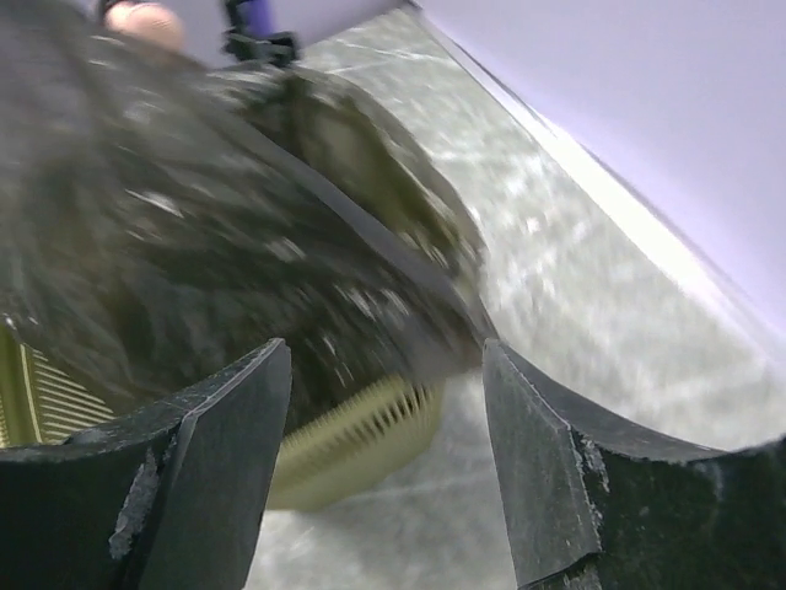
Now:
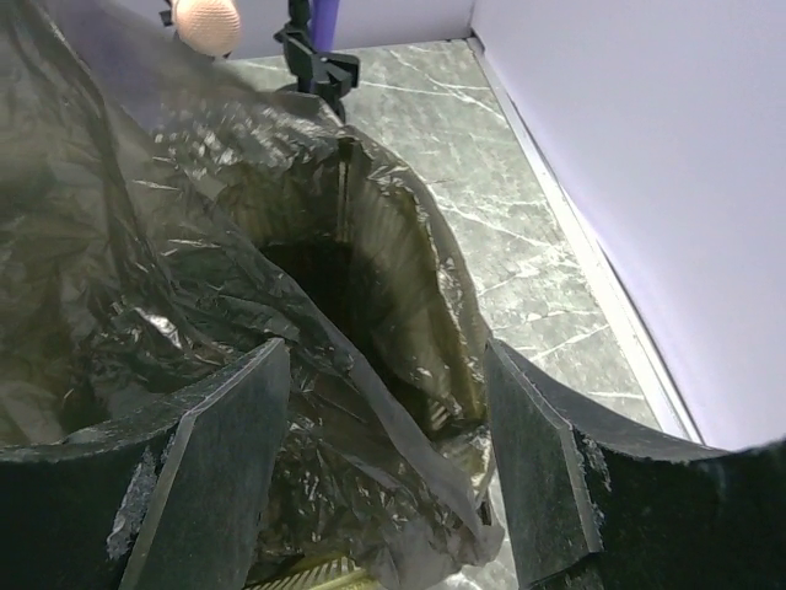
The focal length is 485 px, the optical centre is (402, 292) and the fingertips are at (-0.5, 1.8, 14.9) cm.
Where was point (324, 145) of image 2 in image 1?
[273, 86]
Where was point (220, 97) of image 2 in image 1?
[172, 70]
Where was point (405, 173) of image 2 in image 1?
[353, 90]
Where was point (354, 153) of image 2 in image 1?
[302, 87]
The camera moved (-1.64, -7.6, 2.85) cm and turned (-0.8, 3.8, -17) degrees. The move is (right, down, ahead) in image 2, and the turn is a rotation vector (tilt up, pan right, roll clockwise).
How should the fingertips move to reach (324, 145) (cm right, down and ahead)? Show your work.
Same point in image 1: (273, 86)
Lens distortion: small
Corrected for the turn = (273, 86) rotated by (0.8, -3.8, 17) degrees = (306, 40)
Parallax in y = 40 - 145 = -105 px
Pixels from centre = 40 - 292 = -252 px
Depth = (focal length * move down - pixels from centre * move ahead) / parallax = (485 * (-7.6) - (-252) * 2.85) / (-105) = (-3686 - (-718.2)) / (-105) = -2967.8 / (-105) = 28.3 cm
Right of the camera = (x - centre x) * depth / focal length = (324 - 402) * 28.3 / 485 = -4.6 cm
Down from the camera = (y - centre y) * depth / focal length = (145 - 292) * 28.3 / 485 = -8.6 cm
From the fingertips = (right, down, depth) - fingertips = (-4.6, -8.6, 28.3) - (-0.5, 1.8, 14.9) = (-4.1, -10.4, 13.4) cm
Between the fingers? no
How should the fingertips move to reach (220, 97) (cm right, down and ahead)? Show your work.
Same point in image 1: (172, 70)
Lens distortion: small
Corrected for the turn = (172, 70) rotated by (0.8, -3.8, 17) degrees = (210, -10)
Parallax in y = -10 - 97 = -107 px
Pixels from centre = -10 - 292 = -302 px
Depth = (focal length * move down - pixels from centre * move ahead) / parallax = (485 * (-7.6) - (-302) * 2.85) / (-107) = (-3686 - (-860.7)) / (-107) = -2825.3 / (-107) = 26.4 cm
Right of the camera = (x - centre x) * depth / focal length = (220 - 402) * 26.4 / 485 = -9.9 cm
Down from the camera = (y - centre y) * depth / focal length = (97 - 292) * 26.4 / 485 = -10.6 cm
From the fingertips = (right, down, depth) - fingertips = (-9.9, -10.6, 26.4) - (-0.5, 1.8, 14.9) = (-9.4, -12.4, 11.5) cm
Between the fingers? no
